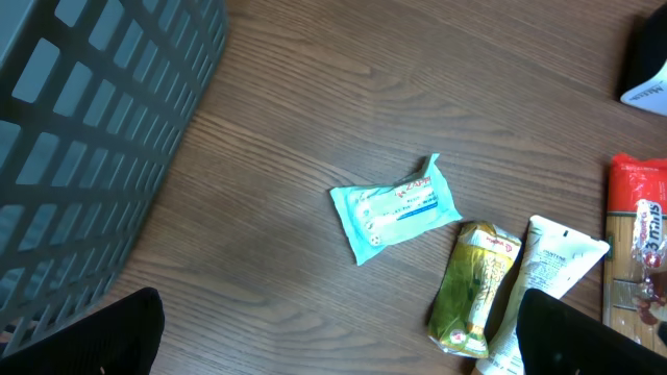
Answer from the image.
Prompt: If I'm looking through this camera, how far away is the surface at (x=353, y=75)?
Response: 15.2 inches

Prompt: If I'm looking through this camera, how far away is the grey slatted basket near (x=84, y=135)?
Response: 7.2 inches

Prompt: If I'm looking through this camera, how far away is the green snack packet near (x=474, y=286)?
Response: 13.5 inches

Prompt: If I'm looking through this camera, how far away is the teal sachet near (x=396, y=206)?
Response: 13.7 inches

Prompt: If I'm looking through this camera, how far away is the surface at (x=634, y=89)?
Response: 15.3 inches

